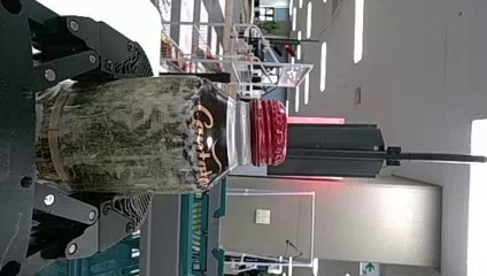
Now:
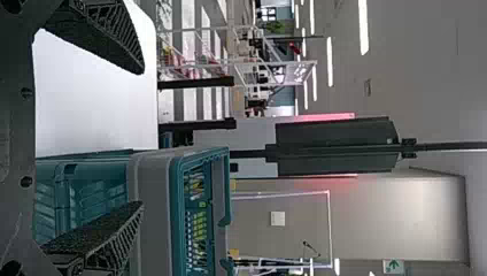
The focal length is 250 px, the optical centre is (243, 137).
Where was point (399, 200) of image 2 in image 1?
[380, 205]
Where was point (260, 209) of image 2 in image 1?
[246, 206]
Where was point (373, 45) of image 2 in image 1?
[367, 55]
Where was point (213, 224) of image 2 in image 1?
[207, 216]
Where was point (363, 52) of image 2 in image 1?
[356, 60]
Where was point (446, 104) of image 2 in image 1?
[430, 116]
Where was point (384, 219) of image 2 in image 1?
[364, 222]
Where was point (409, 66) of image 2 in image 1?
[399, 77]
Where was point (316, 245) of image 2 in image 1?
[298, 244]
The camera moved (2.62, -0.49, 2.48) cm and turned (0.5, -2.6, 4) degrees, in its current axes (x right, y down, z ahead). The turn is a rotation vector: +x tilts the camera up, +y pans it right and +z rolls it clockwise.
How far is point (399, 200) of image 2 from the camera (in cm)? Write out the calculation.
Same point in image 1: (380, 205)
Lens distortion: small
With the camera's turn undone = (380, 205) rotated by (-0.5, 2.6, -4) degrees = (400, 199)
Disparity in x = 400 − 399 = 1 px, too small to triangulate
Estimated depth ≈ 213.0 cm
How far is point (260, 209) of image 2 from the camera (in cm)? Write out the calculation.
Same point in image 1: (246, 206)
Lens distortion: small
With the camera's turn undone = (246, 206) rotated by (-0.5, 2.6, -4) degrees = (262, 208)
Disparity in x = 262 − 260 = 2 px, too small to triangulate
Estimated depth ≈ 228.2 cm
